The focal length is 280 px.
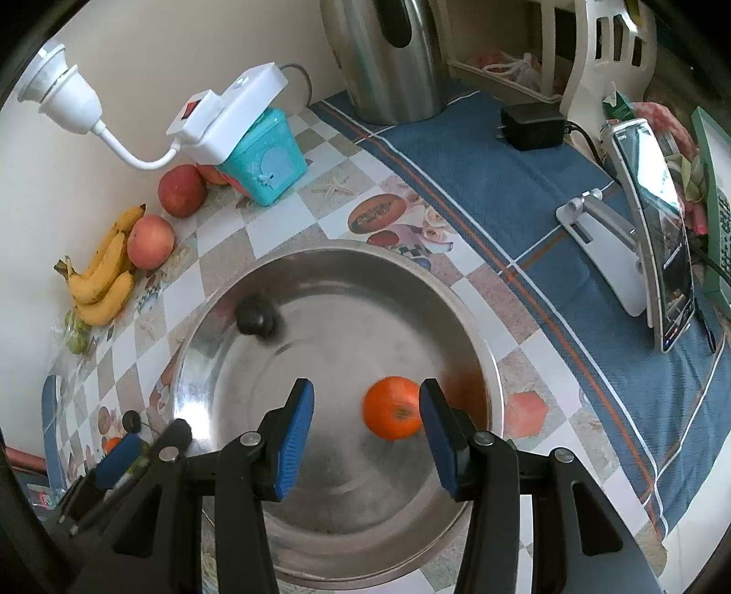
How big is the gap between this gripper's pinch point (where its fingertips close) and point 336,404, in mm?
62

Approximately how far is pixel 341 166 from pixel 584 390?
0.298m

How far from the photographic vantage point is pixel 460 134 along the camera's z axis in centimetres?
25.0

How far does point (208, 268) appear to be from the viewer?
263mm

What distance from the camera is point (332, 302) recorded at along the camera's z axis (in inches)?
8.17

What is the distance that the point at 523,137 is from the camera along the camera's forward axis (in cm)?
20.8

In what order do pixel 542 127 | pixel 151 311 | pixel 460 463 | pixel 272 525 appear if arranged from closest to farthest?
pixel 460 463 < pixel 272 525 < pixel 542 127 < pixel 151 311

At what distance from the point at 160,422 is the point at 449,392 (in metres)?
0.271

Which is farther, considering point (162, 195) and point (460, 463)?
point (162, 195)

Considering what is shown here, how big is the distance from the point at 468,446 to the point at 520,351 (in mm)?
114

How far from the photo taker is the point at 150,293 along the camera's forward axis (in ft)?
0.926

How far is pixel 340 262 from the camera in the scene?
19.3 centimetres

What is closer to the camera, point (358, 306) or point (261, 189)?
point (358, 306)

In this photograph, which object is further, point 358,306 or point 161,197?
point 161,197

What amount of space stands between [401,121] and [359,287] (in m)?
0.231

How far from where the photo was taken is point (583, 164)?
19.9cm

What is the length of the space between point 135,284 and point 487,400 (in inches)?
17.72

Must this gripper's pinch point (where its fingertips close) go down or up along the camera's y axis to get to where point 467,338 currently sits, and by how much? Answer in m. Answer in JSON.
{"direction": "up", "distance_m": 0.023}

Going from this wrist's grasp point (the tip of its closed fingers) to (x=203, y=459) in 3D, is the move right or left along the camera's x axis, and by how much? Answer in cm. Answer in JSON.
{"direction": "left", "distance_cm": 5.2}

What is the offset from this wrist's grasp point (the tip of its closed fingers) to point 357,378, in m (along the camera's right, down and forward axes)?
(-0.006, 0.006, 0.056)

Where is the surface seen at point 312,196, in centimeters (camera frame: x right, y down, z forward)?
(-5.2, -11.8, 26.1)

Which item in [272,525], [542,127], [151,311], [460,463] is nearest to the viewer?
[460,463]

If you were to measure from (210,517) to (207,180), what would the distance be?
1.279ft

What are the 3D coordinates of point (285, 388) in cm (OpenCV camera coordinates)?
(-5.8, 5.4, 19.5)

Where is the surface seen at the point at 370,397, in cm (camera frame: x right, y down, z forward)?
(0.3, 4.6, 15.0)

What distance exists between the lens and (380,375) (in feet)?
0.595

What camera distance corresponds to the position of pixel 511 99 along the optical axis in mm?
261
